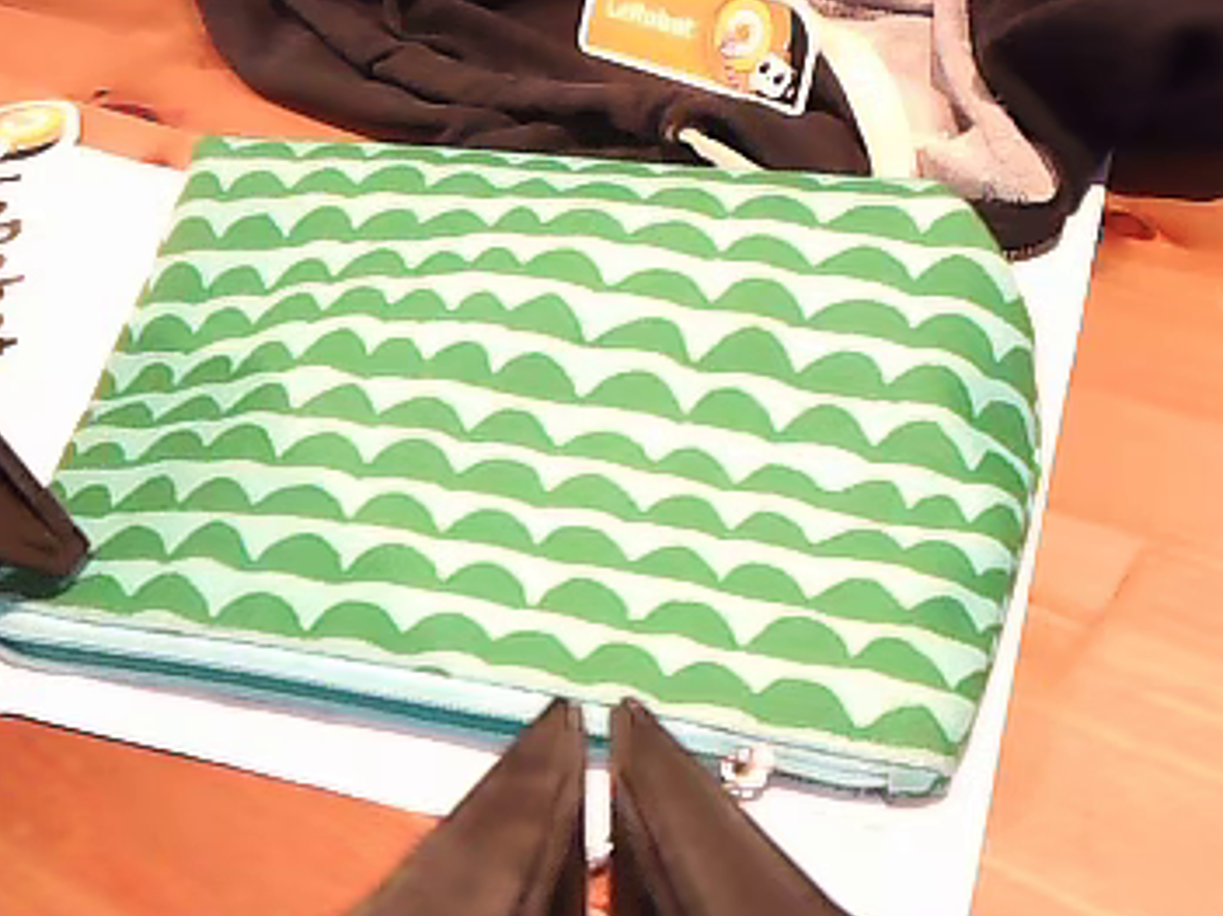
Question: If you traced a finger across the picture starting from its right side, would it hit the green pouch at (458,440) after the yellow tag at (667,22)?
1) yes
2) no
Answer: 1) yes

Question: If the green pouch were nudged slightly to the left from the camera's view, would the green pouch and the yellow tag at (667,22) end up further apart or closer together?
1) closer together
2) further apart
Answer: 2) further apart

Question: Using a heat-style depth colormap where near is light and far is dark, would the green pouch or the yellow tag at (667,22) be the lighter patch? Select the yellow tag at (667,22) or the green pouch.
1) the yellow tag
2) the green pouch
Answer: 2) the green pouch

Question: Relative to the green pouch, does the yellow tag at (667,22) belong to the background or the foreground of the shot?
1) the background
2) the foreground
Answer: 1) the background

